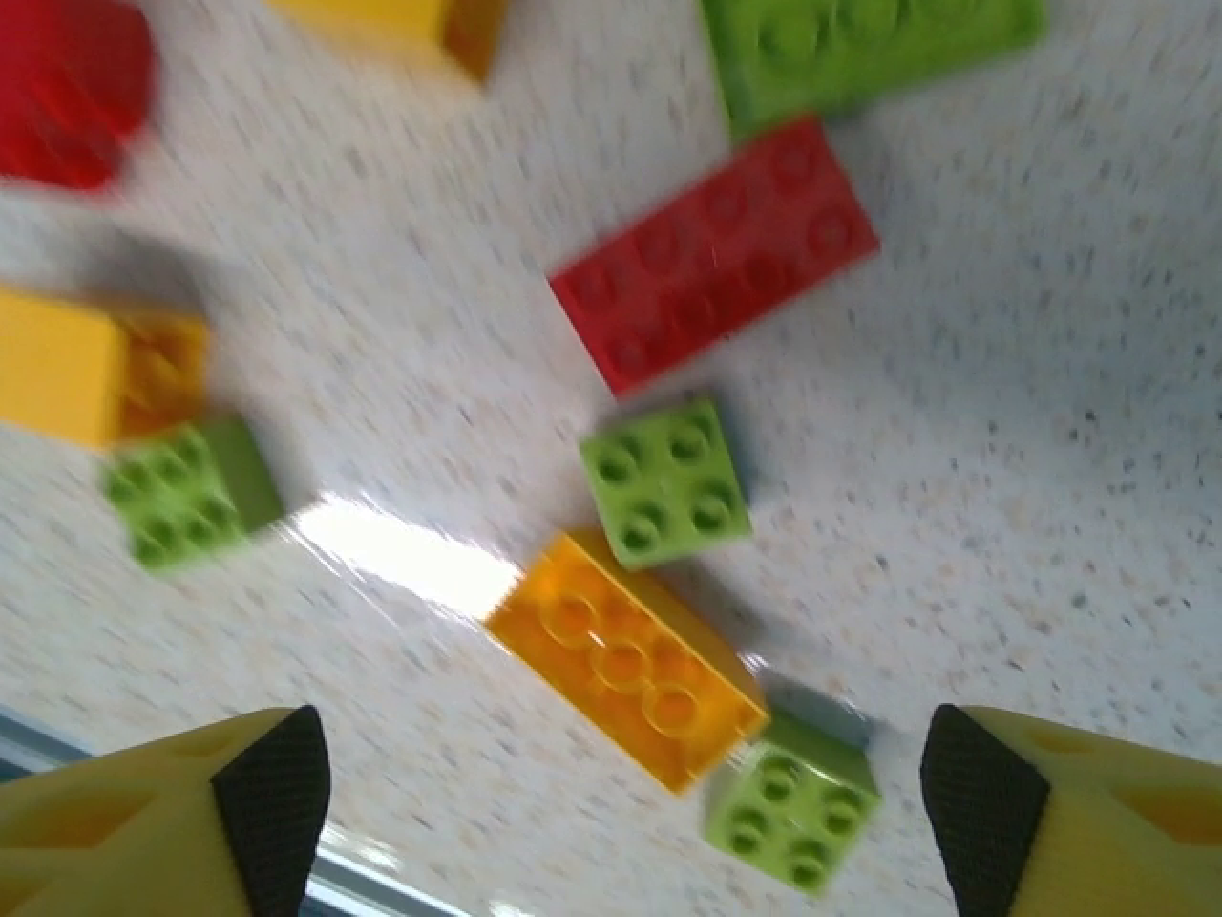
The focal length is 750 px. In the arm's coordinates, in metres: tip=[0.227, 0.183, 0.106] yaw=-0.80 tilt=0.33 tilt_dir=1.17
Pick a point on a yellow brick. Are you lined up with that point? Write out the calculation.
Yellow brick: at (608, 639)
Spot straight below the gripper: (668, 570)
Error right in the picture ≈ -0.014 m
Error up in the picture ≈ -0.017 m
Picture right, in the arm's axes = (cos(yaw), sin(yaw)) = (cos(-0.80), sin(-0.80)) = (0.697, -0.717)
Picture up, in the arm's axes = (-sin(yaw), cos(yaw)) = (0.717, 0.697)
Move = error right × picture right + error up × picture up = -0.014 × (0.697, -0.717) + (-0.017) × (0.717, 0.697) = (-0.022, -0.002) m
Goal = tip + move = (0.227, 0.183) + (-0.022, -0.002) = (0.205, 0.181) m
Length of the move = √((-0.022)² + (-0.002)²) = 0.022 m
Lined up (within 0.02 m)? 0.022 ≥ 0.02, so no
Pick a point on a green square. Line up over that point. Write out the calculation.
Green square: at (669, 495)
Spot straight below the gripper: (668, 570)
Error right in the picture ≈ 0.001 m
Error up in the picture ≈ 0.017 m
Picture right, in the arm's axes = (cos(yaw), sin(yaw)) = (cos(-0.80), sin(-0.80)) = (0.697, -0.717)
Picture up, in the arm's axes = (-sin(yaw), cos(yaw)) = (0.717, 0.697)
Move = error right × picture right + error up × picture up = 0.001 × (0.697, -0.717) + 0.017 × (0.717, 0.697) = (0.013, 0.011) m
Goal = tip + move = (0.227, 0.183) + (0.013, 0.011) = (0.240, 0.194) m
Length of the move = √(0.013² + 0.011²) = 0.017 m
Already lined up (within 0.02 m)? 0.017 < 0.02, so yes
